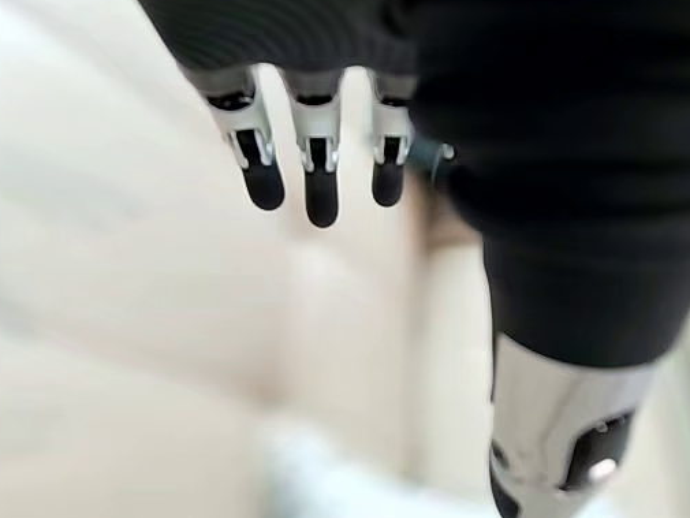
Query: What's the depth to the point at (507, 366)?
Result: I'd estimate 6.5 cm.
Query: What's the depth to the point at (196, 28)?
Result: I'd estimate 7.2 cm.
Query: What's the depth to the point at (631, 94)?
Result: I'd estimate 4.2 cm.
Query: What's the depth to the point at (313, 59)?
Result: I'd estimate 7.1 cm.
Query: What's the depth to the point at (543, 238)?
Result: I'd estimate 5.1 cm.
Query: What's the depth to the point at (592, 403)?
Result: I'd estimate 6.1 cm.
